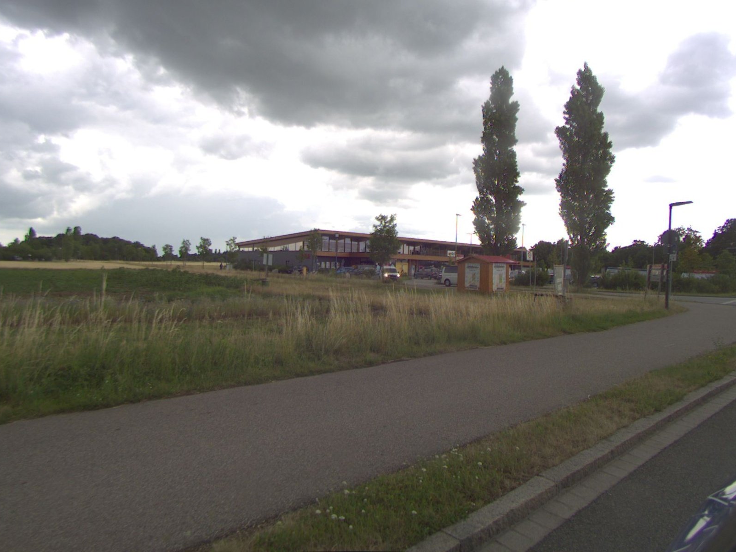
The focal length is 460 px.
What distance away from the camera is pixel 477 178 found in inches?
1484

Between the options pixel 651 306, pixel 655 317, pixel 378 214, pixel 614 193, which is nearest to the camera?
pixel 655 317

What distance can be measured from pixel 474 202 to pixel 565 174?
25.3ft

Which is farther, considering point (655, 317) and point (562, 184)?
point (562, 184)

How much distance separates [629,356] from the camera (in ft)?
26.1

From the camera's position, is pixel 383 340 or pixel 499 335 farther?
pixel 499 335

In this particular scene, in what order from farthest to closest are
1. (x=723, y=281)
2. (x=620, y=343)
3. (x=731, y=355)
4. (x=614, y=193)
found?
(x=723, y=281) > (x=614, y=193) > (x=620, y=343) > (x=731, y=355)

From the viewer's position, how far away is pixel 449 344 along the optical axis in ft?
28.6

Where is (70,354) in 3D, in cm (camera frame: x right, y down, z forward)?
(-382, 97, 578)

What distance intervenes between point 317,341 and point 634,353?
222 inches

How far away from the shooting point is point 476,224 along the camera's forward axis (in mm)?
37739

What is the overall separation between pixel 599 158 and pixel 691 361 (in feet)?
91.2

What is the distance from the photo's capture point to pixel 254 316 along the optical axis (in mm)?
15908

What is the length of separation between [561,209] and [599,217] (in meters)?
2.47

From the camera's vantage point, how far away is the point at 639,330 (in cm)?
1171

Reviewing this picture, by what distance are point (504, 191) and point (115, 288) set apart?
29088 millimetres

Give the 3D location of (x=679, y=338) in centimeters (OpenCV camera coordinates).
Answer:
(687, 133, 1026)

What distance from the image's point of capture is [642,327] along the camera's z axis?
41.0ft

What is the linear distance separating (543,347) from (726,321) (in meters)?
8.84

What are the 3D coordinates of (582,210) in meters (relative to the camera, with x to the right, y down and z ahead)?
(14.24, -4.17, 30.69)

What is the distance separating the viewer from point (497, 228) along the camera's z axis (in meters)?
37.3

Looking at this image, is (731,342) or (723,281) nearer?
(731,342)

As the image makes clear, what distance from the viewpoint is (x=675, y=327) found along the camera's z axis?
12.3 m
